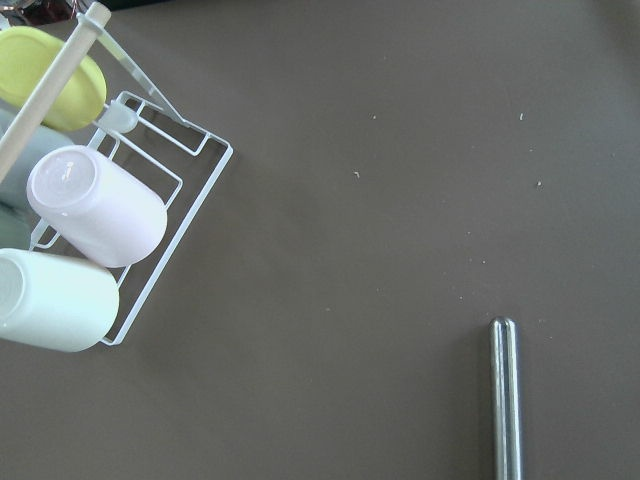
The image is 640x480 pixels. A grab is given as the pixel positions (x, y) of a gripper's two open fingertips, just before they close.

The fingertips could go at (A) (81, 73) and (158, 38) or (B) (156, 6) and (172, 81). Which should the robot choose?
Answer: A

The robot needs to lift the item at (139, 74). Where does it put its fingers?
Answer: [[116, 78], [144, 47]]

